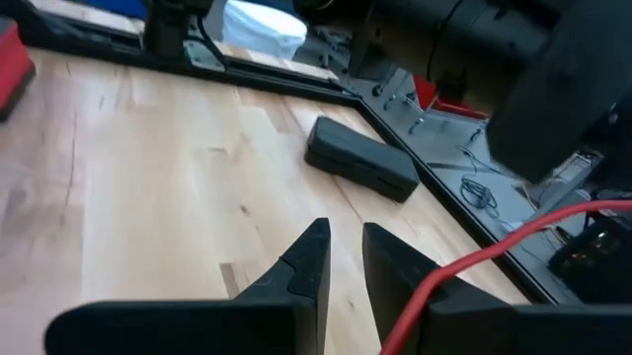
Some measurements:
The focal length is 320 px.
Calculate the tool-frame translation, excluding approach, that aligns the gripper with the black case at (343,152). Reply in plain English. In the gripper's own frame, pointing the fingers straight at the black case at (343,152) calls for a shift of 21 millimeters right and 57 millimeters down.
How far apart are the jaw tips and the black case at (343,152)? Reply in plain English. From the fingertips, the distance to the black case at (343,152) comes to 309 millimeters.
